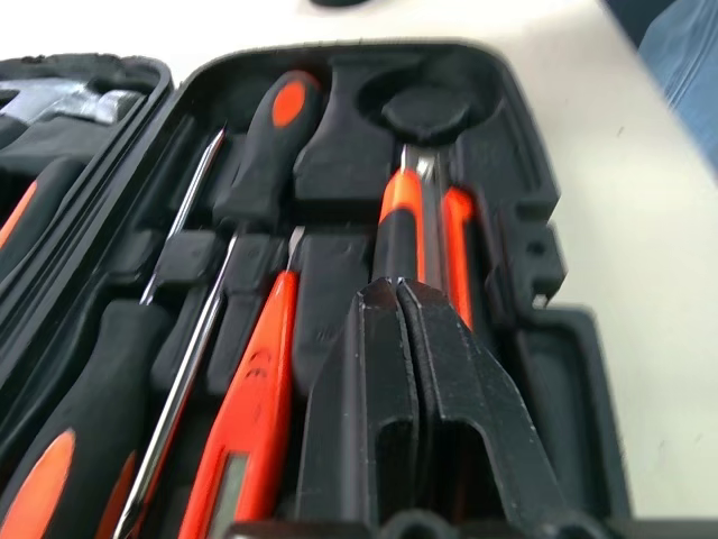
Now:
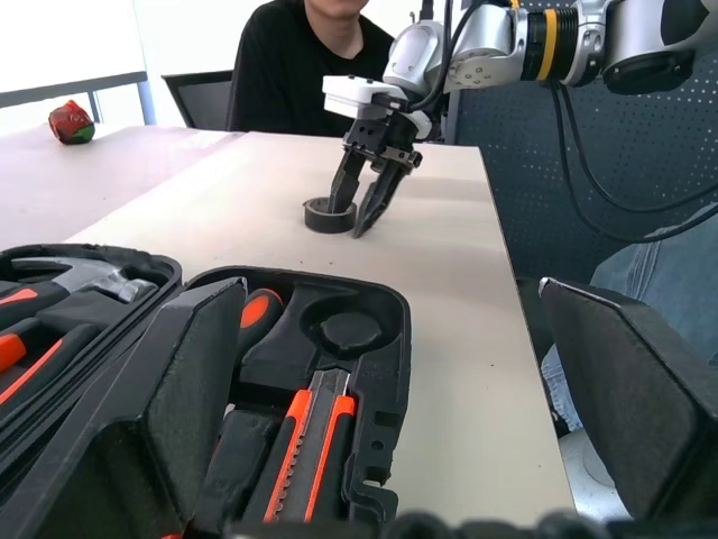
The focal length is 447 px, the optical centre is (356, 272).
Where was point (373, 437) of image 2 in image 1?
[525, 238]
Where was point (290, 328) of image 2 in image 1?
[345, 118]
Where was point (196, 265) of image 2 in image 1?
[186, 71]
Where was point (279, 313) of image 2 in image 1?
[324, 101]
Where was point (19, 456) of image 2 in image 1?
[31, 341]
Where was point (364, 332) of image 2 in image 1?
[446, 110]
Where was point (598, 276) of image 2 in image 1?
[650, 38]
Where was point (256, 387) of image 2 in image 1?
[322, 203]
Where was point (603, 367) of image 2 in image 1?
on the gripper
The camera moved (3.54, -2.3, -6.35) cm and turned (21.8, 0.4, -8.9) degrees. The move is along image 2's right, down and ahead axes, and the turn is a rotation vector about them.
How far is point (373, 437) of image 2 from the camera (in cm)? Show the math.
Match in image 1: (525, 238)
Lens distortion: small
Without the rotation = (525, 238) rotated by (-21.8, -0.4, 8.9) degrees = (521, 440)
Disparity in x = 521 − 373 = 148 px
Pixels from centre = 521 − 356 = 165 px
Depth = (focal length × move right − pixels from centre × move ahead) / disparity = (447 × 3.54 − 165 × (-6.35)) / 148 = (1582.38 − (-1047.75)) / 148 = 2630.13 / 148 = 17.8 cm
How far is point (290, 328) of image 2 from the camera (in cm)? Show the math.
Match in image 1: (345, 118)
Lens distortion: small
Without the rotation = (345, 118) rotated by (-21.8, -0.4, 8.9) degrees = (352, 293)
Disparity in x = 352 − 290 = 62 px
Pixels from centre = 352 − 356 = -4 px
Depth = (focal length × move right − pixels from centre × move ahead) / disparity = (447 × 3.54 − (-4) × (-6.35)) / 62 = (1582.38 − 25.4) / 62 = 1556.98 / 62 = 25.1 cm
